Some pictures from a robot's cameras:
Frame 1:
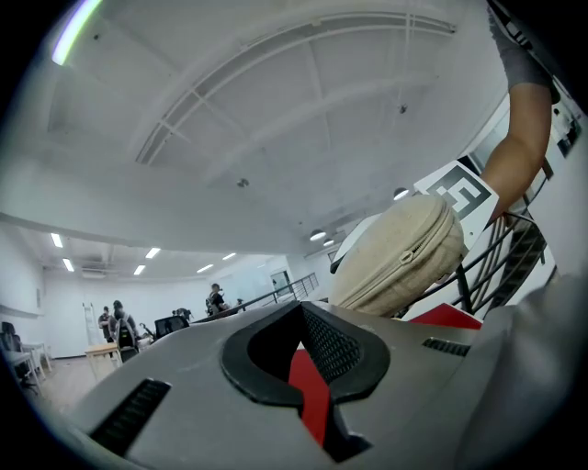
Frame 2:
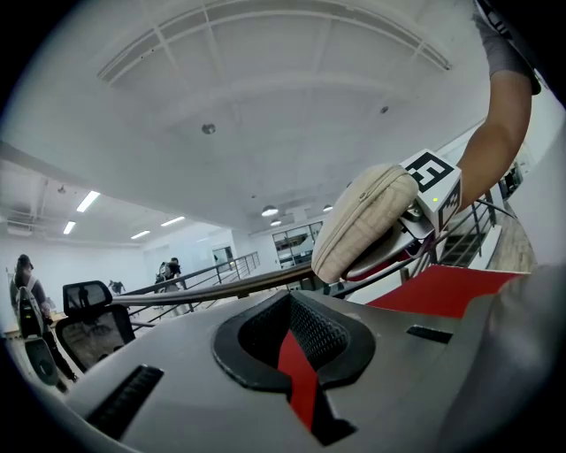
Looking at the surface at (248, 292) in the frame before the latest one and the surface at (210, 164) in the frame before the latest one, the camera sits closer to the surface at (210, 164) in the frame before the latest one.
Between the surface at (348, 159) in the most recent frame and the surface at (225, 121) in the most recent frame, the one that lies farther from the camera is the surface at (348, 159) in the most recent frame.
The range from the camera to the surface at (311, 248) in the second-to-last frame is 8.3 metres.
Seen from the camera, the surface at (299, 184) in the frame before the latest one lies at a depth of 4.5 metres.
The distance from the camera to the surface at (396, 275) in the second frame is 2.6 metres.
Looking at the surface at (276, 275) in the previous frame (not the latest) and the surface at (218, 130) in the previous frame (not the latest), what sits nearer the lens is the surface at (218, 130) in the previous frame (not the latest).
